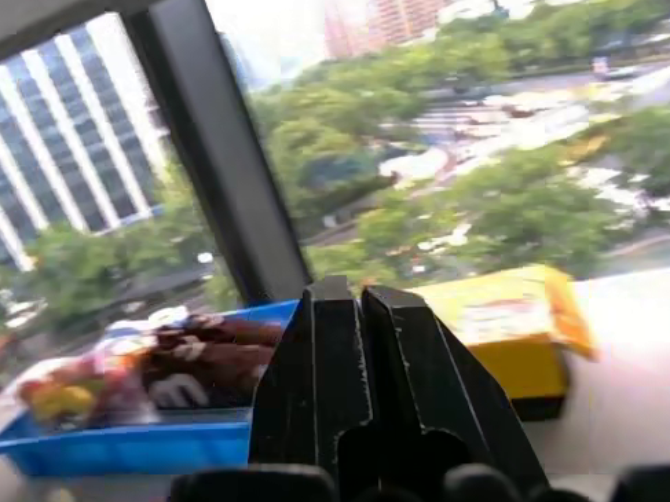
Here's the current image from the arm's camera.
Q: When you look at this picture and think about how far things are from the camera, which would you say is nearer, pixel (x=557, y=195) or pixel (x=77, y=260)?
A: pixel (x=557, y=195)
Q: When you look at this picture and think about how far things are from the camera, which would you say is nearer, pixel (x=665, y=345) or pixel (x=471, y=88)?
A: pixel (x=665, y=345)
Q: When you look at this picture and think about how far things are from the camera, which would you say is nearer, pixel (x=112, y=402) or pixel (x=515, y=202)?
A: pixel (x=112, y=402)
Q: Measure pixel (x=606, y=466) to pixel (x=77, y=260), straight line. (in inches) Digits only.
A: 37
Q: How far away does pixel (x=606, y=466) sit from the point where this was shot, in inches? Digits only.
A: 15
